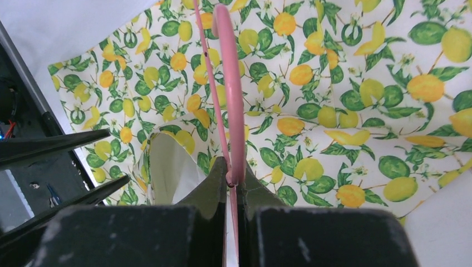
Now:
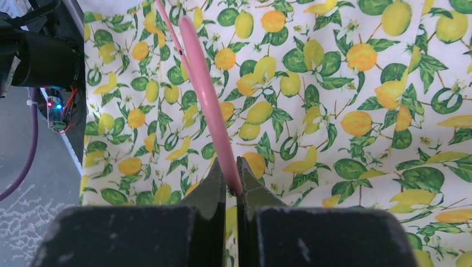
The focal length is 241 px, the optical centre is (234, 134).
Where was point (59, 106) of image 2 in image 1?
[0, 136]
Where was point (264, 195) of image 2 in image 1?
on the gripper
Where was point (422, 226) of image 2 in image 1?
hidden
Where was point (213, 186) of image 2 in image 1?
on the gripper
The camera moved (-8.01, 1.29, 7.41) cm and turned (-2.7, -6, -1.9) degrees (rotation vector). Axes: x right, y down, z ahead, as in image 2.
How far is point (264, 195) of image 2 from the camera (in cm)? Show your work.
Same point in image 1: it moves with the camera, so can't triangulate
Depth by eye ~ 8.6 cm
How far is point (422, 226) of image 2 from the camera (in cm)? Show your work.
Same point in image 1: hidden, so can't triangulate
Depth by eye ~ 19.6 cm
